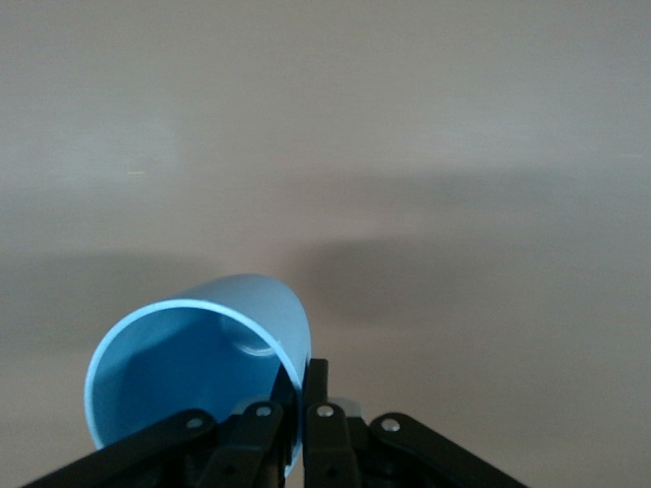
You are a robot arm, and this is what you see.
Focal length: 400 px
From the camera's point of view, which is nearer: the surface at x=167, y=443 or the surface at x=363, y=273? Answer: surface at x=167, y=443
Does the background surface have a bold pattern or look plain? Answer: Plain, with soft shadows
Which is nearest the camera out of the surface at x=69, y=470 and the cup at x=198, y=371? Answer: surface at x=69, y=470
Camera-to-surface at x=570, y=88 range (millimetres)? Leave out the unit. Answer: 336
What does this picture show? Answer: A black gripper is holding a light blue cup by its side above a plain greyish surface.
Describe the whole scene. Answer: A black two-fingered gripper reaches in from the bottom of the view and pinches the wall of a blue cup, whose open end faces toward the camera. Behind it is a smooth, plain grey-beige surface with soft shadows and faint reflections. Nothing else is on the surface in view.
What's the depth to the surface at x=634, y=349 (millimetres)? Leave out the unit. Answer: 396
